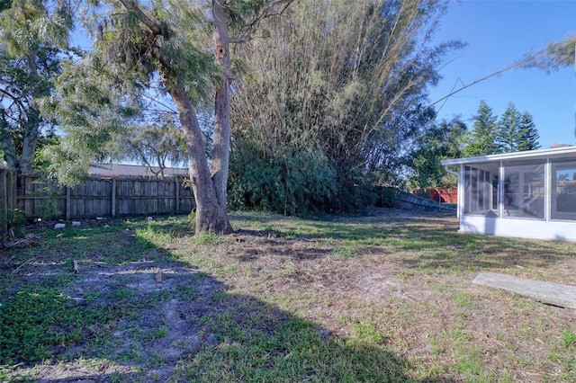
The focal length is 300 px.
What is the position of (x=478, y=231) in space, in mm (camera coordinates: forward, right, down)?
(7215, 4589, 966)

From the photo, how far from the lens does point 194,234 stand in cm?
535

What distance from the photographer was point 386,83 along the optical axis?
32.9 feet

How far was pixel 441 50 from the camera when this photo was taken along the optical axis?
990 centimetres

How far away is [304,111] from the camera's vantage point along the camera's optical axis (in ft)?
30.5

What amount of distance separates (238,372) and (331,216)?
8808 mm

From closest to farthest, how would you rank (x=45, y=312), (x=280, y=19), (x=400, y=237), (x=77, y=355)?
(x=77, y=355) < (x=45, y=312) < (x=400, y=237) < (x=280, y=19)

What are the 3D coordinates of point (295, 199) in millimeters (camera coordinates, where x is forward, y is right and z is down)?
(9602, 245, 245)

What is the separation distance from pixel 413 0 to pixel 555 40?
3549 millimetres

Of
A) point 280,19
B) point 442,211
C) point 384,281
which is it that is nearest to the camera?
point 384,281

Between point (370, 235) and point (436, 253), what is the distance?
1.69 meters

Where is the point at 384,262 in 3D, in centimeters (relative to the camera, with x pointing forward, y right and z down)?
(414, 134, 99)

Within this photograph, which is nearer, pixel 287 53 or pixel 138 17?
pixel 138 17

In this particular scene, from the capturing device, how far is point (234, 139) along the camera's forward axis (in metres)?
9.72

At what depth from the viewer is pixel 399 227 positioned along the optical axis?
25.8ft

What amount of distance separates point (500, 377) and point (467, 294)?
1336 mm

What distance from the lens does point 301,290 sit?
3.09m

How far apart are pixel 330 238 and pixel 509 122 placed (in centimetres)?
2900

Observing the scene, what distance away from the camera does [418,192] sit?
2028cm

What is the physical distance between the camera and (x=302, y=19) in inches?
343

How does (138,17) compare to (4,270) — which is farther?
(138,17)

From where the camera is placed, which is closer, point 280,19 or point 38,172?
point 38,172

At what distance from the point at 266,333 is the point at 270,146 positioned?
298 inches
